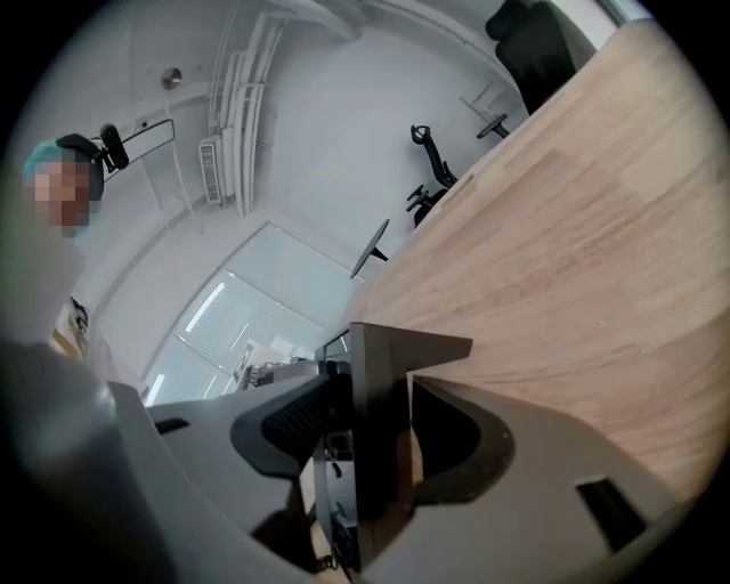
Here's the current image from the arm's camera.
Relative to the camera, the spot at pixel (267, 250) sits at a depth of 2.42 meters.
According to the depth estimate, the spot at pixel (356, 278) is 2.99 meters from the camera.
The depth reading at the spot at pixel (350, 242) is 2.74 meters.
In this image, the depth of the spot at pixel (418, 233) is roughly 0.46 meters.
